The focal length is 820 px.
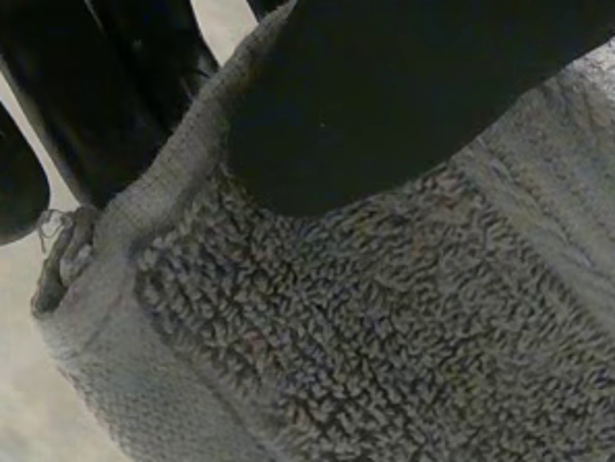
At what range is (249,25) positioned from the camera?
2.330ft

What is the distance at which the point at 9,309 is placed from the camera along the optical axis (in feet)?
2.162

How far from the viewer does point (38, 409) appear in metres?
0.665

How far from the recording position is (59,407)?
670 mm

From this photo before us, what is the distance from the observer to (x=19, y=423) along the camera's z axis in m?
0.661
